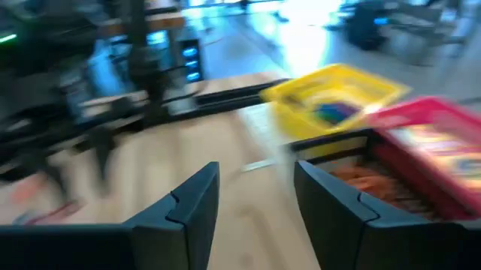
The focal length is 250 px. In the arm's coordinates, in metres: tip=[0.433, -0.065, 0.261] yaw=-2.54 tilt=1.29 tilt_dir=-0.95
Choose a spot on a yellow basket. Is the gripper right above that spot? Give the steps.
Yellow basket: at (340, 82)
Going straight down, the gripper lands: below the picture
Offset right in the picture ~ 0.143 m
Offset up in the picture ~ 0.280 m
Picture right, in the arm's axes = (cos(yaw), sin(yaw)) = (cos(-2.54), sin(-2.54)) = (-0.824, -0.566)
Picture up, in the arm's axes = (-sin(yaw), cos(yaw)) = (0.566, -0.824)
Move = offset right * picture right + offset up * picture up = 0.143 * (-0.824, -0.566) + 0.280 * (0.566, -0.824) = (0.041, -0.312) m
Goal = tip + move = (0.433, -0.065) + (0.041, -0.312) = (0.474, -0.377) m
Length of the move = sqrt(0.041**2 + (-0.312)**2) = 0.315 m
Lined up (within 0.02 m)? 0.315 >= 0.02, so no
